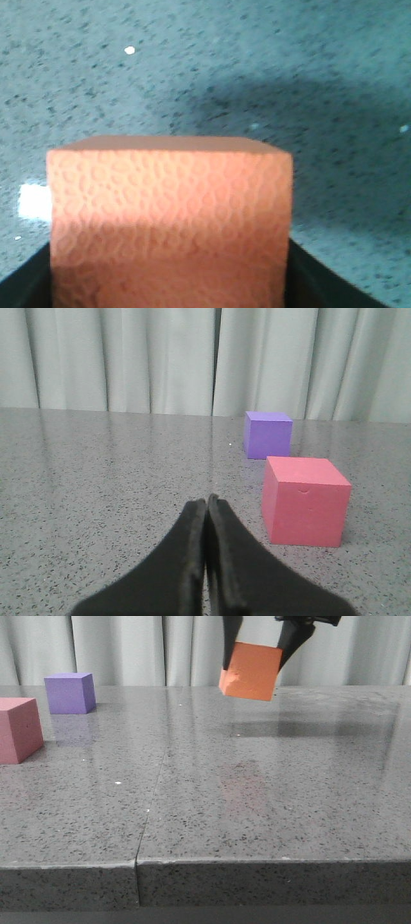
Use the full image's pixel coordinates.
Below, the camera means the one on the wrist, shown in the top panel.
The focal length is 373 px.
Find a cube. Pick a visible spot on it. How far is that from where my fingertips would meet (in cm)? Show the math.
Where the fingertips would meet: pixel (175, 254), depth ~ 11.7 cm
Cube: pixel (168, 236), depth ~ 9.1 cm
Forward = object depth - fingertip depth = 9.1 - 11.7 = -2.6 cm
Right of the fingertips ~ -0.2 cm
Down from the fingertips ~ -1.1 cm
Straight-line distance = sqrt(forward**2 + right**2 + down**2) = sqrt((-2.6)**2 + (-0.2)**2 + (-1.1)**2) = 2.8 cm
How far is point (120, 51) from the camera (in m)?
0.21
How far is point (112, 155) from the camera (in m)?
0.09
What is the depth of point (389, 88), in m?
0.19
